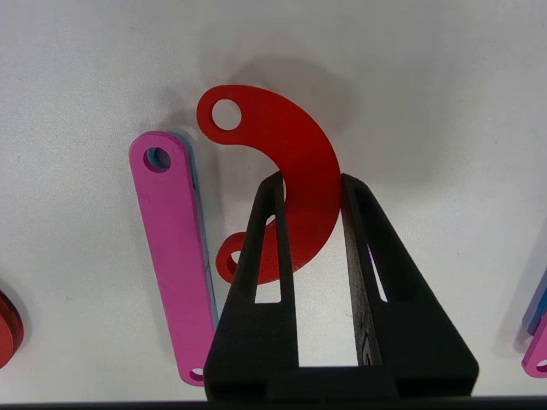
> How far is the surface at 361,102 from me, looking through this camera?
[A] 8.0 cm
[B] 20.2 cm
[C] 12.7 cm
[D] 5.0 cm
C
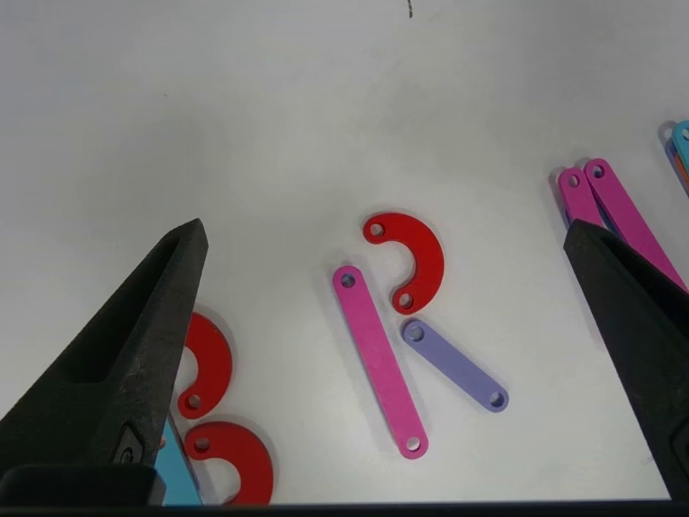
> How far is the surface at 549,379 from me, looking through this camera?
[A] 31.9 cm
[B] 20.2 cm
A
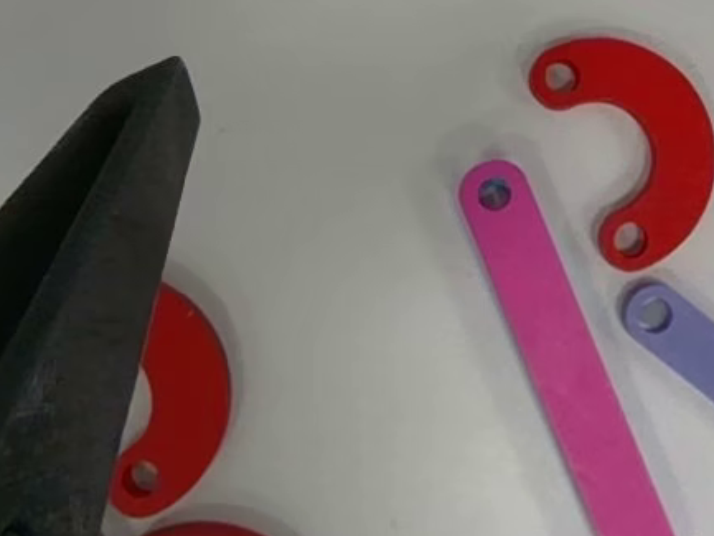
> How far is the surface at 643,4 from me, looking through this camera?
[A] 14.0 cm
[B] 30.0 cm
B
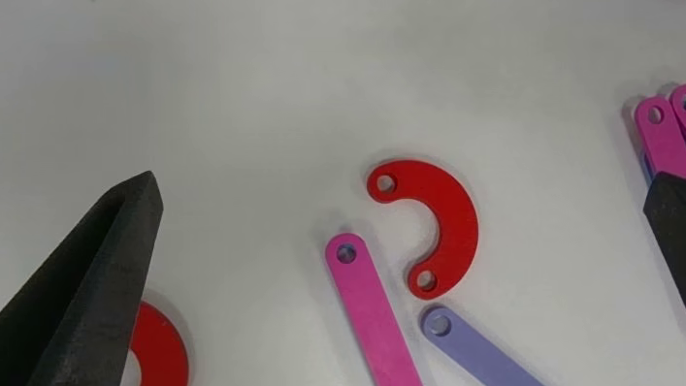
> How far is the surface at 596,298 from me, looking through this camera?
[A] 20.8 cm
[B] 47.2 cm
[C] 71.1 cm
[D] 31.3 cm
D
